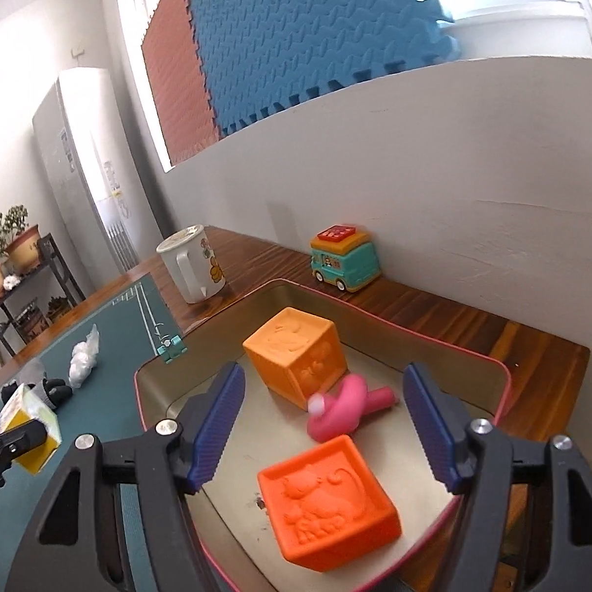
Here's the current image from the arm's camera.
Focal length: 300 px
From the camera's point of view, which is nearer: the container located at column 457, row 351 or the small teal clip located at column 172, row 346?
I'd say the container.
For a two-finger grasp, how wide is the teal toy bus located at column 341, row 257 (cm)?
The teal toy bus located at column 341, row 257: about 8.4cm.
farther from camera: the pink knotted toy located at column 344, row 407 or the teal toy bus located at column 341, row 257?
The more distant is the teal toy bus.
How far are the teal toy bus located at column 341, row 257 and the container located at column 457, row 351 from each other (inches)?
It comes to 7.7in.
